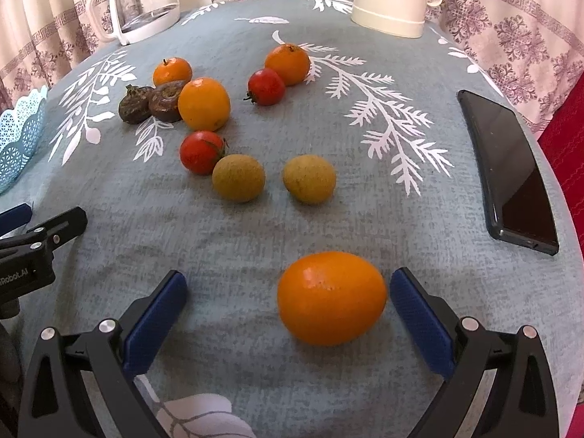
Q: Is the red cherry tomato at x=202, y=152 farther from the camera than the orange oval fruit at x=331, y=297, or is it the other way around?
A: red cherry tomato
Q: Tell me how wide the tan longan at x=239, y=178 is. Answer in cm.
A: 2.8
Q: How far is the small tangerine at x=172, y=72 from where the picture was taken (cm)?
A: 19.2
